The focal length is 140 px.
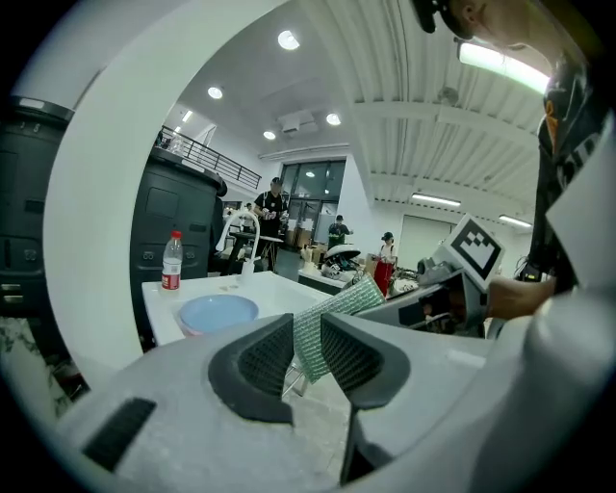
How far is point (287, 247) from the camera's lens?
645.9 centimetres

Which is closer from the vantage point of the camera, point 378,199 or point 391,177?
point 391,177

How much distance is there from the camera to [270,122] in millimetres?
4706

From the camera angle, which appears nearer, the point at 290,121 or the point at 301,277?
the point at 301,277

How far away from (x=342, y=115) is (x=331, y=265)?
6.061 ft

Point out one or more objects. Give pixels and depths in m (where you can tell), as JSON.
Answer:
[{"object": "scrubber", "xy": [331, 313]}, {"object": "plate", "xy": [218, 313], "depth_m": 0.428}]

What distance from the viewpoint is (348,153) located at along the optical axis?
5102mm

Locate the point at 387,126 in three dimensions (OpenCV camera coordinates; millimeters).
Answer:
(1132, -1686, 1598)

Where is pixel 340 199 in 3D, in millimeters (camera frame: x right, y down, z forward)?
(1169, -1628, 5190)

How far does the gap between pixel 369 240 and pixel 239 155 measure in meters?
6.656

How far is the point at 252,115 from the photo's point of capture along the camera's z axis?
167.63 inches

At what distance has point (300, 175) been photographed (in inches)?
254.11

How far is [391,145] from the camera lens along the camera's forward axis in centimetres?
200.1

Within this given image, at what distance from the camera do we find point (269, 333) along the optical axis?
7.4cm

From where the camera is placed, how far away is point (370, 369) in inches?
2.24

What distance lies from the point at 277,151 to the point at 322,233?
458.7 cm

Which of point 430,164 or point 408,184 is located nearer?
point 430,164

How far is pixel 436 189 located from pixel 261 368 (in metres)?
4.201
